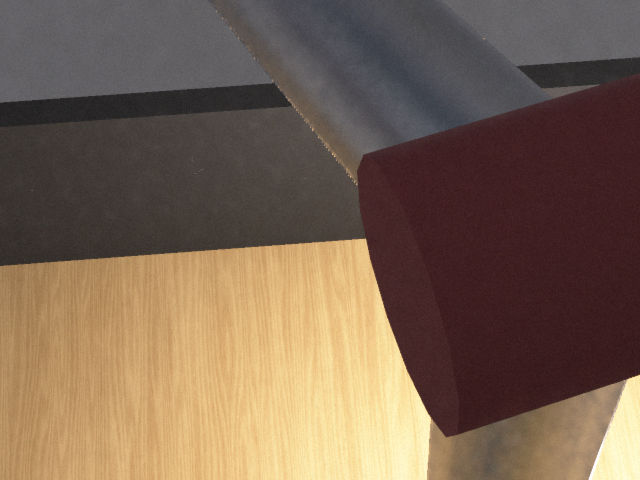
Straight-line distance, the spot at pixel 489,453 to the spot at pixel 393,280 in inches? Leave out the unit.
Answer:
3.1
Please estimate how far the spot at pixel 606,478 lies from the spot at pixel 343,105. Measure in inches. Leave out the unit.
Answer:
27.8
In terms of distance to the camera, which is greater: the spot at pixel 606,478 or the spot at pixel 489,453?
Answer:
spot at pixel 606,478
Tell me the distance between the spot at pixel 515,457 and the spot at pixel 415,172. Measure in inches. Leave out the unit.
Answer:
4.7
